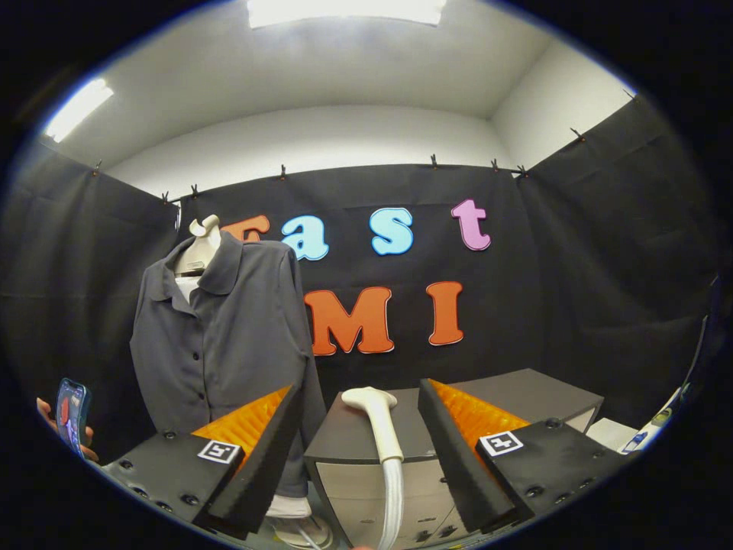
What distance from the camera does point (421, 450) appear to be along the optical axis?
0.955ft

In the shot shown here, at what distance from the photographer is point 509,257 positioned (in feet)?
3.731

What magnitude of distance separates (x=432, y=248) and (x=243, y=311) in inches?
36.11

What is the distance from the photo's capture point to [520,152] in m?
1.730

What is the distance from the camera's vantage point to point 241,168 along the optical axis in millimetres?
1632

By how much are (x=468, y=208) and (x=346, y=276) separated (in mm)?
746

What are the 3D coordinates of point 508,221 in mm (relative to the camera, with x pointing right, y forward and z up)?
(771, 1181, 343)

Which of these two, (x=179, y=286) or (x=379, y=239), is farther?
(x=379, y=239)

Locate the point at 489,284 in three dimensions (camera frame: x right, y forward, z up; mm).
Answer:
(599, 1112, -48)

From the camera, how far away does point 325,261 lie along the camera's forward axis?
110.9 cm

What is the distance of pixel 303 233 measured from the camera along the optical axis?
1139 mm

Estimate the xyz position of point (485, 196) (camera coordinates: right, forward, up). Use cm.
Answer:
(66.3, 121.5, 50.2)

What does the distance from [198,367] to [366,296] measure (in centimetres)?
78.6

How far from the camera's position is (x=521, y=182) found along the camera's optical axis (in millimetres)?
1252

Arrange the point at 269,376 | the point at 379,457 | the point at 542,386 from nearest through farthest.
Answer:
1. the point at 379,457
2. the point at 269,376
3. the point at 542,386

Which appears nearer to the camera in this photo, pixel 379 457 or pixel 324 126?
pixel 379 457

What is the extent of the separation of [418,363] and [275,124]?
240.9 centimetres

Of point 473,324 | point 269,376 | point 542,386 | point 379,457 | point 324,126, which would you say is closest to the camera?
point 379,457

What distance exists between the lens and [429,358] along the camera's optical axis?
1061 millimetres

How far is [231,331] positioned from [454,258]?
1008 millimetres

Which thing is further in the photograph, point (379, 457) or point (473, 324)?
point (473, 324)

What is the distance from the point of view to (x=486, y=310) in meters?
1.093

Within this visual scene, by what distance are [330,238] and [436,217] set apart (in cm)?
52.9
